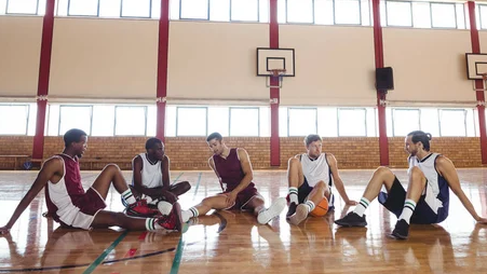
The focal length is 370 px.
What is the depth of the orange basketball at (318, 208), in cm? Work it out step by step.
Edges: (326, 197), (313, 216)
Real size: about 22.3 cm
Size in the image = sqrt((326 - 313)^2 + (216 - 197)^2) = 23 px
Depth = focal length * real size / size in the image = 370 * 22.3 / 23 = 358.7 cm
